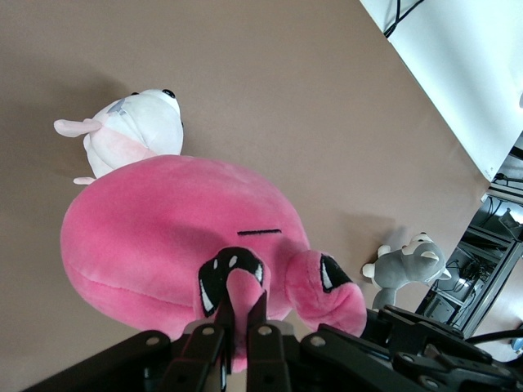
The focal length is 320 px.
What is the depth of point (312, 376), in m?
0.11
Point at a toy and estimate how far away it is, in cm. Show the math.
Position in the image: (418, 261)
Opposite edges: (371, 280), (443, 255)
Span in the image = √((443 - 371)² + (280 - 255)²) = 76 px
Real span ≈ 18.9 cm
Distance = focal length · real span / span in the image = 320 · 18.9 / 76 = 79.6 cm
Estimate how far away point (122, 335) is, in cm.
58.1
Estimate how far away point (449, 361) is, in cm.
19.0
